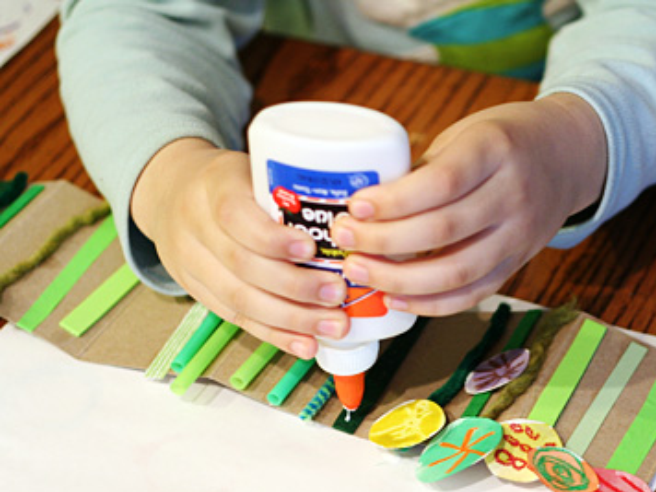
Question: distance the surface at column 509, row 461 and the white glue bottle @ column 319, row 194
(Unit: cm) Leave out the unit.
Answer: 16

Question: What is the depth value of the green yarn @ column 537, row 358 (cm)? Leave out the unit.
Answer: 80

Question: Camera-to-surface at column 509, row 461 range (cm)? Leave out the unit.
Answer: 76

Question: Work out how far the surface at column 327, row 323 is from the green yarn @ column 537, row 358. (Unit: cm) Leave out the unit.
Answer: 12

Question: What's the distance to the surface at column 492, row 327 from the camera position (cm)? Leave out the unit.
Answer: 82

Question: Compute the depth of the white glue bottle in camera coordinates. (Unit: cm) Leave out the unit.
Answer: 68

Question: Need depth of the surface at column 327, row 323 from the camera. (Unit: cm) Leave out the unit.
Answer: 72

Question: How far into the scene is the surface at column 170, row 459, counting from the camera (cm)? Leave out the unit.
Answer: 78

